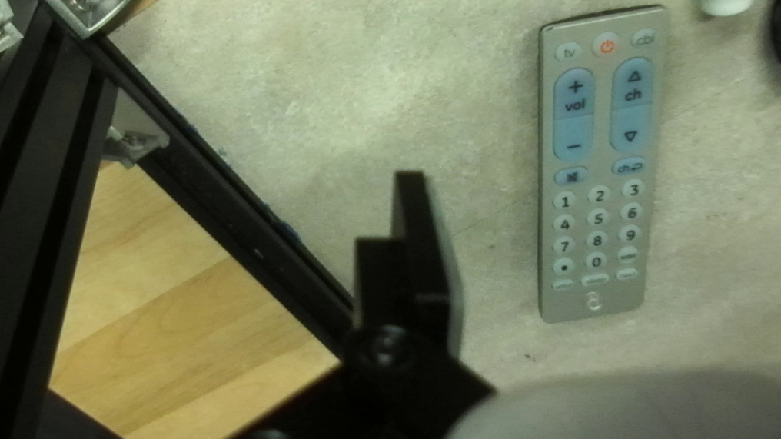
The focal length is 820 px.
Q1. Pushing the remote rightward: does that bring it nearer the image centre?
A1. no

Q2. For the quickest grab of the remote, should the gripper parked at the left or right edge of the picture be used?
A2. right

